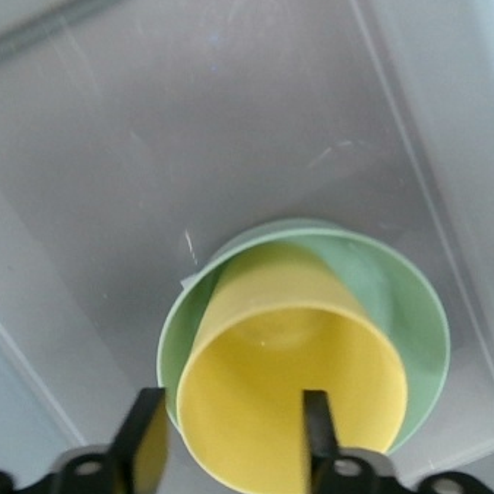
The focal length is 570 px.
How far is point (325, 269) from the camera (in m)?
0.224
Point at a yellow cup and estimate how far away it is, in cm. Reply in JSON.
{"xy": [282, 332], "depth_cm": 27.0}
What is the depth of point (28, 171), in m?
0.242
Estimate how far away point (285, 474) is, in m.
0.190
